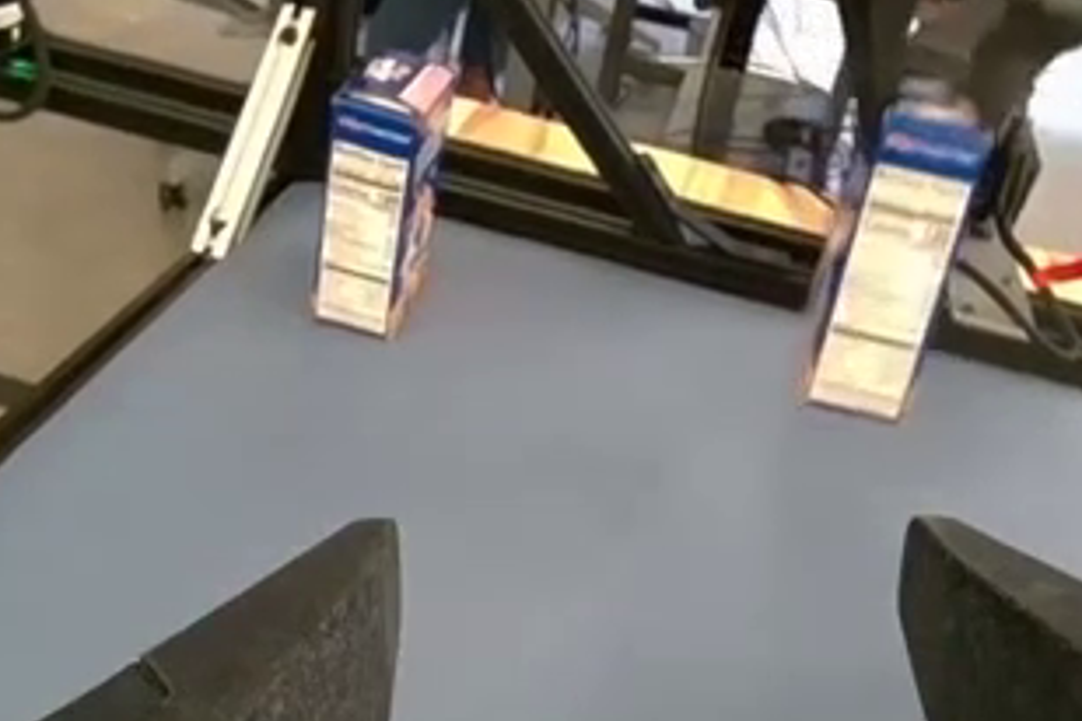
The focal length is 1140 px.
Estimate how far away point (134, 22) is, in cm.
260.0
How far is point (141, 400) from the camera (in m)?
0.491
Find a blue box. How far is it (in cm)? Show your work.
Pixel: (393, 99)
Opposite edges: (354, 327), (400, 58)
Apparent size = √((400 − 354)² + (327 − 58)²) = 273 px
True size ≈ 12.9 cm
Depth = focal length × true size ÷ apparent size = 1140 × 12.9 ÷ 273 = 53.9 cm
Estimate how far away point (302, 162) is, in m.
0.658
